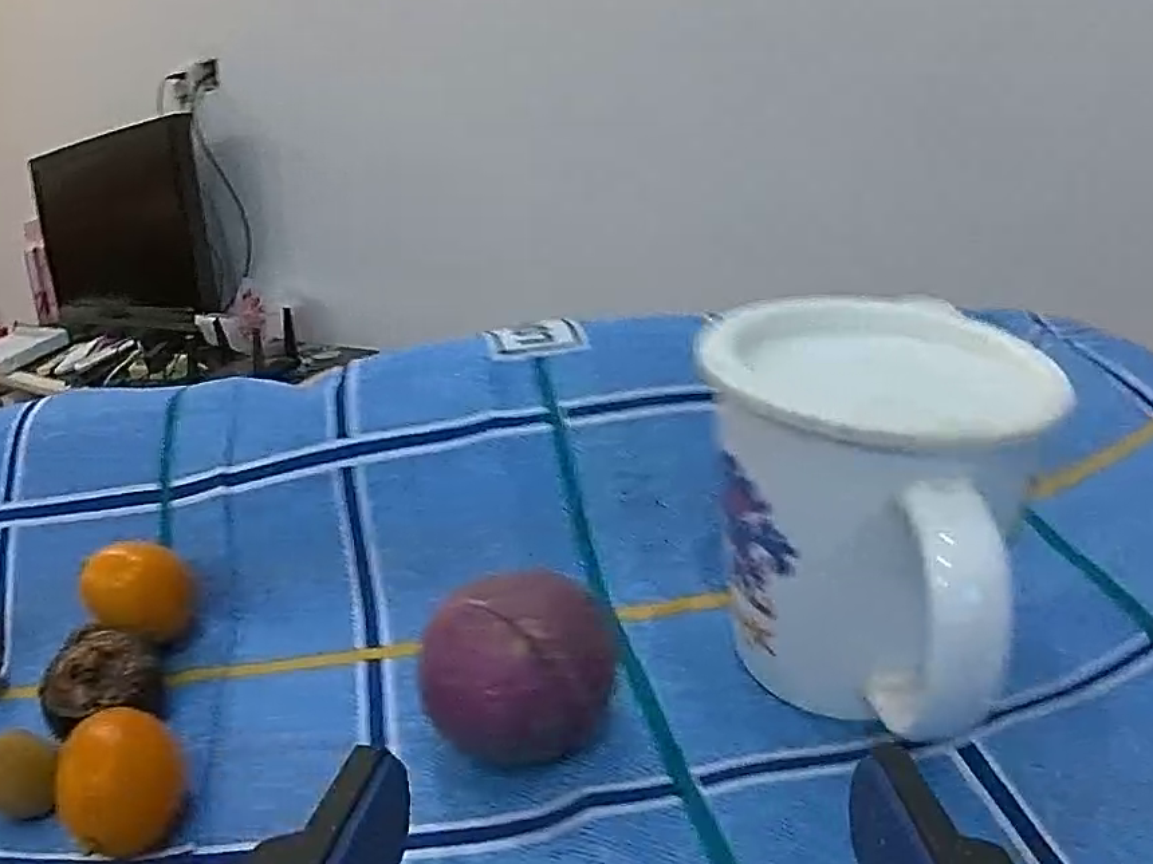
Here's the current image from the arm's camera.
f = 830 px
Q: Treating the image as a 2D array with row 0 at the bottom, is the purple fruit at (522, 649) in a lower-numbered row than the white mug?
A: Yes.
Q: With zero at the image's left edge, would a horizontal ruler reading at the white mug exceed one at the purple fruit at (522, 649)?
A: Yes.
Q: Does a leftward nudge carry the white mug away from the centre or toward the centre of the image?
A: Toward the centre.
